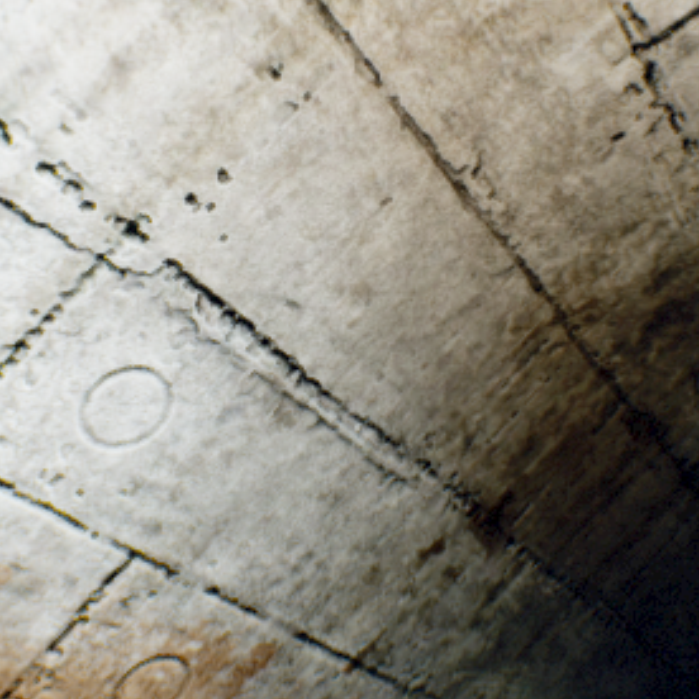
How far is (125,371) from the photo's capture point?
1.02 meters

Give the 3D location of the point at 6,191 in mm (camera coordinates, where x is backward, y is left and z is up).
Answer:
(-847, 369, 172)

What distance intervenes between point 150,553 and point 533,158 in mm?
770

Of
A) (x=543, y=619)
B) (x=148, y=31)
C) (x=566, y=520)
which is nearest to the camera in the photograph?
(x=148, y=31)

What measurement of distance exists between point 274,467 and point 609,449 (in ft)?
2.34

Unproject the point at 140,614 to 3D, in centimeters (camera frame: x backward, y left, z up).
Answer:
(-122, 30, -36)

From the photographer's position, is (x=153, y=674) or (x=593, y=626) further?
(x=593, y=626)

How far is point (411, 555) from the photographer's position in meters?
1.46

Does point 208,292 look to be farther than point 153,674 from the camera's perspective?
No

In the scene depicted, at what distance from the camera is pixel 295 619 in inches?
54.7

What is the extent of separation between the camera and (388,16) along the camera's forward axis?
0.93 m

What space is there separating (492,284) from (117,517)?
63 cm

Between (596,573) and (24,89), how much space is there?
1.49 metres

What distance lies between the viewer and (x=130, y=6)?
81cm

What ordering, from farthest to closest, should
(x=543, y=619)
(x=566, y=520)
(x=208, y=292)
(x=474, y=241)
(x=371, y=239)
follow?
(x=543, y=619), (x=566, y=520), (x=474, y=241), (x=371, y=239), (x=208, y=292)

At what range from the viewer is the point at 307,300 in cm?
111

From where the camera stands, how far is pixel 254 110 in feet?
3.05

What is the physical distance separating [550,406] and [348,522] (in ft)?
1.34

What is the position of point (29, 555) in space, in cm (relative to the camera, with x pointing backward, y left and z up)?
(-108, 41, -25)

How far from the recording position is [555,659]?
186 centimetres

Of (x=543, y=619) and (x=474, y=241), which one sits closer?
(x=474, y=241)

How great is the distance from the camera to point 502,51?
1.02 meters

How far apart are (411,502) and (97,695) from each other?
1.78ft
